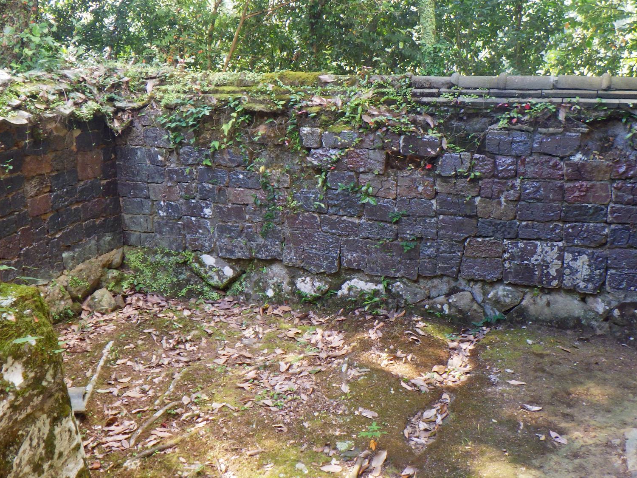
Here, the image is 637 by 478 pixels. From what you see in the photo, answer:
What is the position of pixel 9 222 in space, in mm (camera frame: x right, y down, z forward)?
(-2523, -139, 4414)

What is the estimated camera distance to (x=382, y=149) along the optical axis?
478cm

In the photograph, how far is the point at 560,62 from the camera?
918 centimetres

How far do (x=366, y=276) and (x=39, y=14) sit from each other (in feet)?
22.8

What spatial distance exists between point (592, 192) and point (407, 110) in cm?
162

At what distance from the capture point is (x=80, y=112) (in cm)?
489

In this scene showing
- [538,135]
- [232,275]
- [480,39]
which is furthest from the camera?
[480,39]

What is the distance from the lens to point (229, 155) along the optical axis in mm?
5247

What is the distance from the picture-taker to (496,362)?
4248mm

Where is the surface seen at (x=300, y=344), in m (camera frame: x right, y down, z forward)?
(-0.16, 0.91, 4.70)

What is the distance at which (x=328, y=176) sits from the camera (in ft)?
16.4

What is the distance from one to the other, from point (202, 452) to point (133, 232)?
308 centimetres

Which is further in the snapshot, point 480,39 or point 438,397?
point 480,39

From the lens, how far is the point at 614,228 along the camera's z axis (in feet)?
14.3

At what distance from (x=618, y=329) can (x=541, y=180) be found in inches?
54.9

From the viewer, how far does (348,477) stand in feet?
10.0

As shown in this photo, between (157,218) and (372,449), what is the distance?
3443mm

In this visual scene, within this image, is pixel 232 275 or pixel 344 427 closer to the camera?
pixel 344 427

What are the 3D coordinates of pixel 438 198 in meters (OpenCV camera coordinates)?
(1.02, -0.35, 4.72)

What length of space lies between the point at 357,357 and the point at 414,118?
206 centimetres

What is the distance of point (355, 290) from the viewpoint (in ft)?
16.9

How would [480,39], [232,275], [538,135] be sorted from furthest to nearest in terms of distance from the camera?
[480,39], [232,275], [538,135]

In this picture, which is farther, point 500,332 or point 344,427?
point 500,332
